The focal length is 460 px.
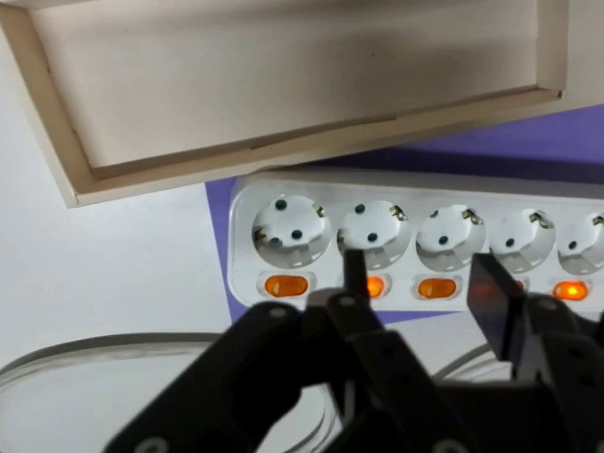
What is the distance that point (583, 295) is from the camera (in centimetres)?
26.3

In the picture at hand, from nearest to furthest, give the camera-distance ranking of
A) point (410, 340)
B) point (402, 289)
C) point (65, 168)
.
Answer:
point (65, 168) < point (402, 289) < point (410, 340)

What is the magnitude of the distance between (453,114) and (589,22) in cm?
7.5

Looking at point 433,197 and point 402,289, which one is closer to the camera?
point 433,197

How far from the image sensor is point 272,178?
8.52 inches

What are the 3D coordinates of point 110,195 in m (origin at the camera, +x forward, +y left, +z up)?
(0.223, 0.089, 0.014)

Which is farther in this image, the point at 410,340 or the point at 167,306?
the point at 410,340

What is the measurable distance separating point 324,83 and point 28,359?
0.234 meters

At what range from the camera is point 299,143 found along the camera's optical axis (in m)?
0.235

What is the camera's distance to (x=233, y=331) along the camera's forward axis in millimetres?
113

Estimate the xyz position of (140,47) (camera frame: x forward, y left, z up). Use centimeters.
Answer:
(22.2, 7.5, 8.3)

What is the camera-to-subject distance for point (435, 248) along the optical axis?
25.5cm

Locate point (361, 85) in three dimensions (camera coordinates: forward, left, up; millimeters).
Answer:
(238, -31, 73)

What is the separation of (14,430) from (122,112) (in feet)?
0.709

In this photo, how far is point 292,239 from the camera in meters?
0.241

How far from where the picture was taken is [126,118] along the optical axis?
0.768ft

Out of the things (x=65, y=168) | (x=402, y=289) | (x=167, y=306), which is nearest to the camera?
(x=65, y=168)

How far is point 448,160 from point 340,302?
170 millimetres

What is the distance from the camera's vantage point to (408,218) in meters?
0.233

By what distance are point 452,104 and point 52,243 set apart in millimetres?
229

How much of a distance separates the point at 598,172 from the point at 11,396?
387 mm

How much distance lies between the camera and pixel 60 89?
0.226 meters

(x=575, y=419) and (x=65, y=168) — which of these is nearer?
(x=575, y=419)
